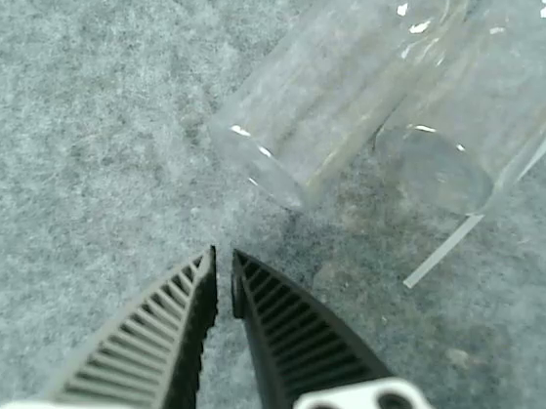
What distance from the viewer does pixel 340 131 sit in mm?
139

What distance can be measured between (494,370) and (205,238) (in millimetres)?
101

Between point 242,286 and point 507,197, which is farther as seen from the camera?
point 507,197

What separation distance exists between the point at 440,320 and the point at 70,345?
120 mm

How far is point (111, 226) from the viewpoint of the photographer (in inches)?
5.91

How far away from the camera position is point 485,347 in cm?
14.0

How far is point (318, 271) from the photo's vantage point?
0.146 m

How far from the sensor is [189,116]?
158 millimetres

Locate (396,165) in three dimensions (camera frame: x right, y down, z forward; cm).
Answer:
(4.1, -1.3, 14.8)

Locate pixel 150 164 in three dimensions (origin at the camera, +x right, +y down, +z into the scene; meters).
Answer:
(-0.043, -0.014, 0.155)

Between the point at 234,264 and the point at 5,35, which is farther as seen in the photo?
the point at 5,35

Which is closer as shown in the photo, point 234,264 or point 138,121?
point 234,264

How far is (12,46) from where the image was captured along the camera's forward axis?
0.544ft

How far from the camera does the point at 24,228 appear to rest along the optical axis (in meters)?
0.151

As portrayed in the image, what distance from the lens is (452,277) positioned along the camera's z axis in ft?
0.476

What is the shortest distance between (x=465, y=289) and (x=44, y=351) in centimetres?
13.8

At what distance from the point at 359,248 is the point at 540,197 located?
2.47 inches
